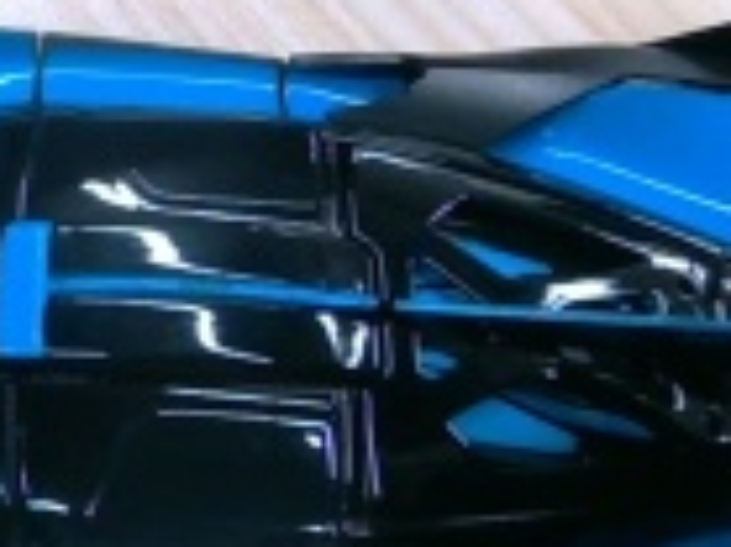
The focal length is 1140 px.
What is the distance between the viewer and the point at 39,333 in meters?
0.086

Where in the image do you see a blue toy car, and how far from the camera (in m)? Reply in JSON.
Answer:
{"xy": [228, 381], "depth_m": 0.090}

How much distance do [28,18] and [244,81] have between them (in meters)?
0.043

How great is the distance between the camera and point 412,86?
0.112m

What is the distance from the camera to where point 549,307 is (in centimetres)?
10.0

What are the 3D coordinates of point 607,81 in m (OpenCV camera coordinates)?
(0.022, -0.018, 0.115)

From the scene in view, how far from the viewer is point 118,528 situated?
0.285 feet

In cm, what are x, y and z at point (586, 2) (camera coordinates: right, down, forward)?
(2.8, -3.6, 15.9)

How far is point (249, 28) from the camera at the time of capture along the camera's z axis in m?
0.144

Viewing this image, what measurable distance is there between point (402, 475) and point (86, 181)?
3.5cm

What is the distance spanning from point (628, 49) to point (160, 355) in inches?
2.24

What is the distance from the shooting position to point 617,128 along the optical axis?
0.113 m

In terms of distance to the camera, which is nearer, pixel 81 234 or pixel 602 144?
pixel 81 234

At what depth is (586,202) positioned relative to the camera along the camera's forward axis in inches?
4.25

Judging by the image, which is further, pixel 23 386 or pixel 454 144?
pixel 454 144

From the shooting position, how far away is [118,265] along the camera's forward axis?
9.0cm
